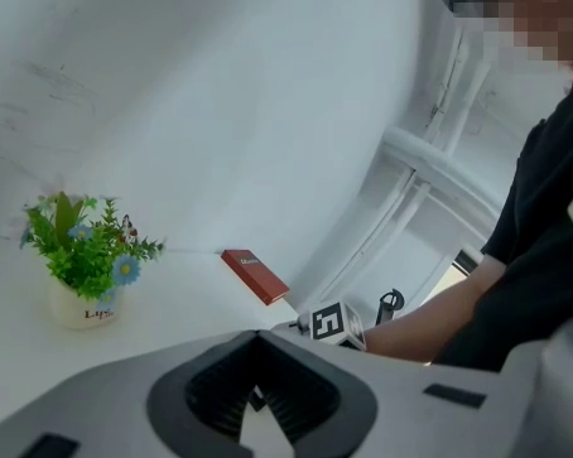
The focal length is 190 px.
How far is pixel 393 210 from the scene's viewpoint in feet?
5.42

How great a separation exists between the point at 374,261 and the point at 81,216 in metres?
1.85

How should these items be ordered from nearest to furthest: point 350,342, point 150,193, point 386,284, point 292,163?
point 350,342 < point 150,193 < point 292,163 < point 386,284

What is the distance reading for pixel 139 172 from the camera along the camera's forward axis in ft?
1.02

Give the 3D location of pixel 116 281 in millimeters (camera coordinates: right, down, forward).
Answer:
(-178, 56, 149)

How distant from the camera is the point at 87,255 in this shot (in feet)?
0.49

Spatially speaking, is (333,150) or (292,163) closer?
(292,163)

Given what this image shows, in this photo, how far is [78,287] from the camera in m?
0.14

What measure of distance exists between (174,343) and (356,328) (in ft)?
1.00

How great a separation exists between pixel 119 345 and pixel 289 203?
0.82 m

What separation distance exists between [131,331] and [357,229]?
190.0cm

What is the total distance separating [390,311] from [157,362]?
1.62 metres

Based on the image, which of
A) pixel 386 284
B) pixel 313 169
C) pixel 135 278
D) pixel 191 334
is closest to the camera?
pixel 135 278

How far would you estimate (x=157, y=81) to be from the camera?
0.25 metres

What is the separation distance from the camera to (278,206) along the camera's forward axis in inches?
33.05

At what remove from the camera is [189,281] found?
436mm

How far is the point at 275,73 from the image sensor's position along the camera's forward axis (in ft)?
1.40

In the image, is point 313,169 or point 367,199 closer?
point 313,169

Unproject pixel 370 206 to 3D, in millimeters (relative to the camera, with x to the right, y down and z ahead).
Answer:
(828, -225, 1851)

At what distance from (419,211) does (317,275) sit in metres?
1.18

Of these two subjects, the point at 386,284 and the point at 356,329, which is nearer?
the point at 356,329

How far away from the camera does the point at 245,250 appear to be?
0.78 m

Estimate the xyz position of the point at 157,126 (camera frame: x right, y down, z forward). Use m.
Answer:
(-0.243, -0.206, 0.295)
